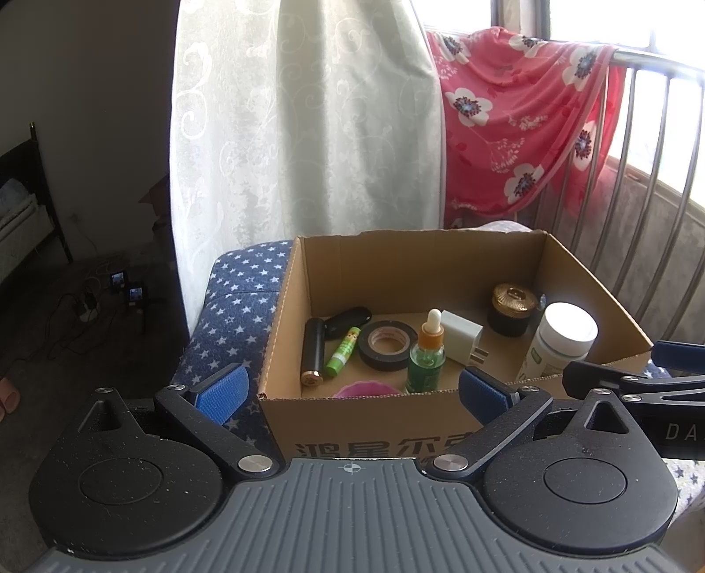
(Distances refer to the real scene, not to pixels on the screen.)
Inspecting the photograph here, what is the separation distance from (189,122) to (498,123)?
1.243 meters

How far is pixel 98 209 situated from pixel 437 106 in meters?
1.795

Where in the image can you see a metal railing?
[650,181]

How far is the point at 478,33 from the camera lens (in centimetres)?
118.6

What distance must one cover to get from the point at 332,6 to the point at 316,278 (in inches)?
33.83

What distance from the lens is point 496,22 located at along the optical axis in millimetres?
1276

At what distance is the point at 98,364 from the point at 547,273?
131.6 cm

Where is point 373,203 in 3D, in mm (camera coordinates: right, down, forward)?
(72, -308, 1156)

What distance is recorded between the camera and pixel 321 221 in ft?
3.416

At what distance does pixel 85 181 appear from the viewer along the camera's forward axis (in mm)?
1314

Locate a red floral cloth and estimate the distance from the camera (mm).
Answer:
(520,115), 1078 mm

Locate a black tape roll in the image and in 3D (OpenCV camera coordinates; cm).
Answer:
(388, 344), at (3.8, 5.9, 35.6)

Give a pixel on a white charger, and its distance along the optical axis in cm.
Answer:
(463, 337), 31.6 cm

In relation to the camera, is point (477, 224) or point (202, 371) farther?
point (477, 224)

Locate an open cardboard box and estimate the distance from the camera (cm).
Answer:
(397, 265), 36.9 cm

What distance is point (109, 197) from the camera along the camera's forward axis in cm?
141.1

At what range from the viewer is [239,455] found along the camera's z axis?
62 millimetres

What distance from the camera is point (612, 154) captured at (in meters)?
0.864

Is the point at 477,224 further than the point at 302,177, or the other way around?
the point at 477,224

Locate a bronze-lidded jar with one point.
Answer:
[513, 306]

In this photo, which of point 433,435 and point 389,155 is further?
point 389,155

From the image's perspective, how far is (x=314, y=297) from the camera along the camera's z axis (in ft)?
1.277

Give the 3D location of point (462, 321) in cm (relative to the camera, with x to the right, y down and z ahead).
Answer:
(11.3, 3.3, 32.8)
